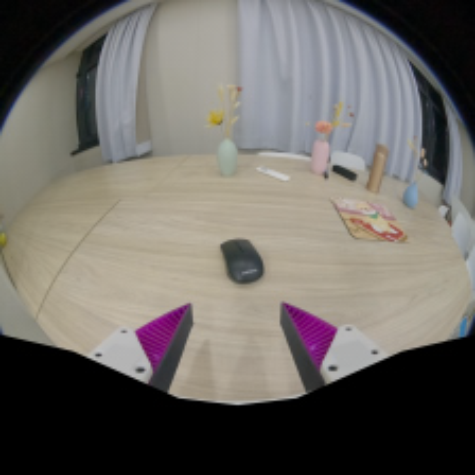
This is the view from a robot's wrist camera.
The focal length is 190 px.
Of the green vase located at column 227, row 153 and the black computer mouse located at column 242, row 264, the green vase is taller.
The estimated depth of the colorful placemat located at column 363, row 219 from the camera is 44.4 cm.
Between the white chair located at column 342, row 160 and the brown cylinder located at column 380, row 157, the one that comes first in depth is the brown cylinder.
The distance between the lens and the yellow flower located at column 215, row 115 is 49.4 cm.
